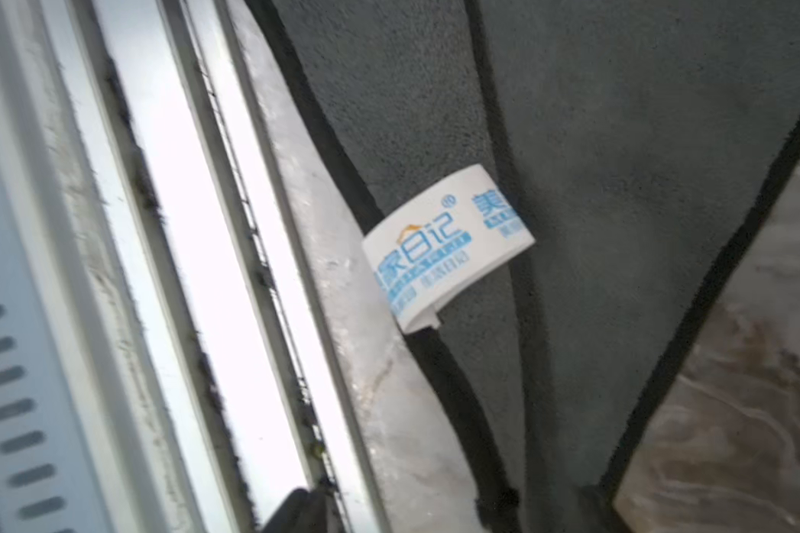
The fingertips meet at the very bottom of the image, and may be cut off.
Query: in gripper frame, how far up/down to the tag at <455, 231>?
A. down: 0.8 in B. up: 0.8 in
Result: B.
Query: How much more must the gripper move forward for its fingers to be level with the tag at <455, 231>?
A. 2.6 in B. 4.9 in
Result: A.
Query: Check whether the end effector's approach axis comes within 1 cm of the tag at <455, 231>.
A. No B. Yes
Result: A.
